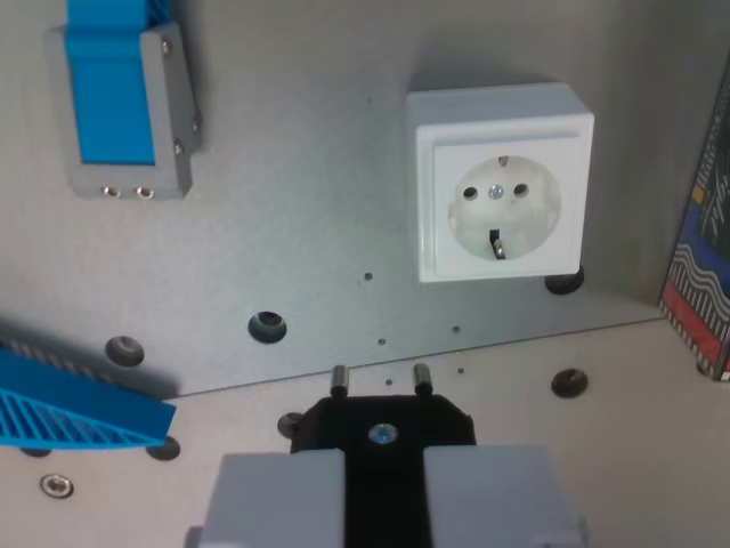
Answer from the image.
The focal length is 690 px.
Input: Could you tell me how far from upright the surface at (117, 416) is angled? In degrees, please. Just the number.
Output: 0
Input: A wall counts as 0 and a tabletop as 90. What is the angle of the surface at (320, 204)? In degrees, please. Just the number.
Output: 90
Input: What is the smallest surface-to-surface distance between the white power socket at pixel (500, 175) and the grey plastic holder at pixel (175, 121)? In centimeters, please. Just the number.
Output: 8
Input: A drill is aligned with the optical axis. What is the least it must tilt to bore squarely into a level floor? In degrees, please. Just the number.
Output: 28
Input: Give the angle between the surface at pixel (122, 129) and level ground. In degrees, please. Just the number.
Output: 3
